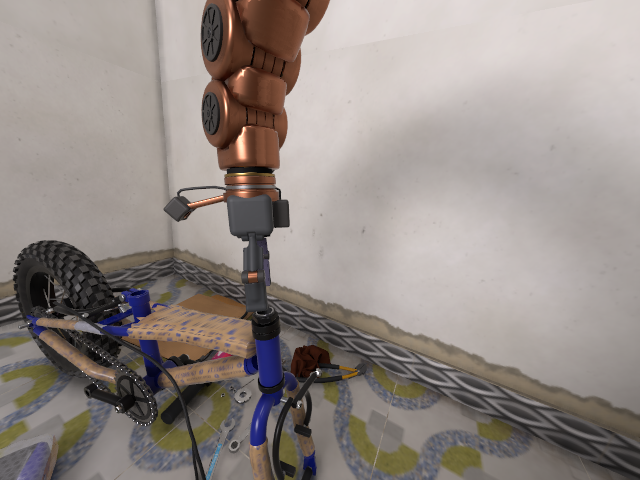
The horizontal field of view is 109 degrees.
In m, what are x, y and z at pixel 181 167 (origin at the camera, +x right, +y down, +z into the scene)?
(-0.629, -0.329, 1.043)

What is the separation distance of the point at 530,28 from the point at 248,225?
0.654m

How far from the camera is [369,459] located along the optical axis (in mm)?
480

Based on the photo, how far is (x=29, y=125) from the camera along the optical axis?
2.371 feet

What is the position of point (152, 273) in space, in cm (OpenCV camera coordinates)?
(-81.7, 16.3, 112.1)

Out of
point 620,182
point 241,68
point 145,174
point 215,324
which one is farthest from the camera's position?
point 145,174

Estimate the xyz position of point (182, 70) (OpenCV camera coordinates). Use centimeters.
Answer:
(-55.5, -68.5, 92.8)

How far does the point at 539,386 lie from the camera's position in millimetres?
544

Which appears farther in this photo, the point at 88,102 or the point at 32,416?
the point at 88,102

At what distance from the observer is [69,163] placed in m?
0.814

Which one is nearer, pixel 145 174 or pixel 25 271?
pixel 25 271

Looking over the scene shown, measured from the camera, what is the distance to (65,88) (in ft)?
2.532

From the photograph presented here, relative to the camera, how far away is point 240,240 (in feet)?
3.100

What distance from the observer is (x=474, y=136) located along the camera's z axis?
1.698 feet

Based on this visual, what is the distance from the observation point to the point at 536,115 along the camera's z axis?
0.464 meters

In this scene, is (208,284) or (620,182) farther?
(208,284)

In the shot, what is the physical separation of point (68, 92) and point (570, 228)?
1.479 metres

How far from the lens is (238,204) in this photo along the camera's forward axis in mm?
267

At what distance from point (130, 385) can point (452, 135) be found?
0.856 metres

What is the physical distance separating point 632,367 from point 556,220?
32.9cm

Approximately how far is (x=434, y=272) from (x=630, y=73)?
491 millimetres

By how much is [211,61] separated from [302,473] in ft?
2.208

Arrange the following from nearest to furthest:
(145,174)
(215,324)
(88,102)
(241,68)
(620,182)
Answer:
1. (241,68)
2. (215,324)
3. (620,182)
4. (88,102)
5. (145,174)
